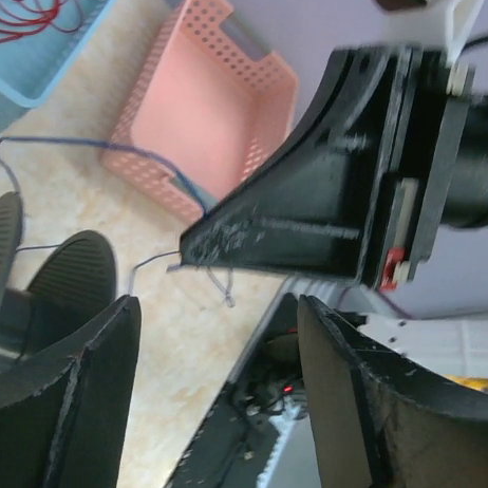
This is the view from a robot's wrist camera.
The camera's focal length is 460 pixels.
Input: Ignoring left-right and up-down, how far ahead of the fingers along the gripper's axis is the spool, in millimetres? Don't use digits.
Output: One hundred millimetres
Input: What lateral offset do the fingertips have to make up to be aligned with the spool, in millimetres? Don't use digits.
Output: Left by one hundred six millimetres
